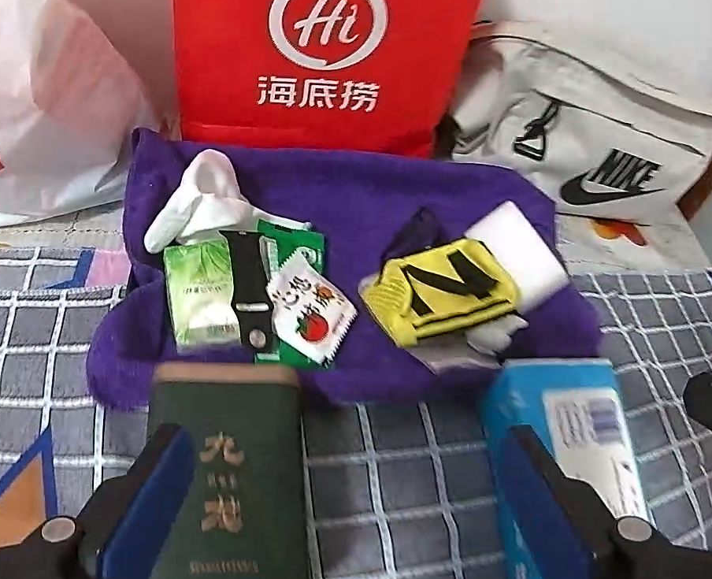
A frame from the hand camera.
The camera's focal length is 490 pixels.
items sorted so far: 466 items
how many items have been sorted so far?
466 items have been sorted so far.

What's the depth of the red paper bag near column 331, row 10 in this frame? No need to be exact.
~305 mm.

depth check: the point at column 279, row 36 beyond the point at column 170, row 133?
Nope.

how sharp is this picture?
it's a bit soft and grainy, though the larger lettering is still readable.

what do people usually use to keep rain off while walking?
an umbrella

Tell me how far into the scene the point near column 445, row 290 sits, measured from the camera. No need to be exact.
~347 mm.

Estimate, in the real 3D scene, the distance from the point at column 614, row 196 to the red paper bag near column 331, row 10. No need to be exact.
~340 mm.

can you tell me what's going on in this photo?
a two-fingered gripper is held over a checked cloth with a purple towel holding small packets and other bits, with boxes in front and bags behind.

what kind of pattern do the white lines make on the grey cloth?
a grid of checks

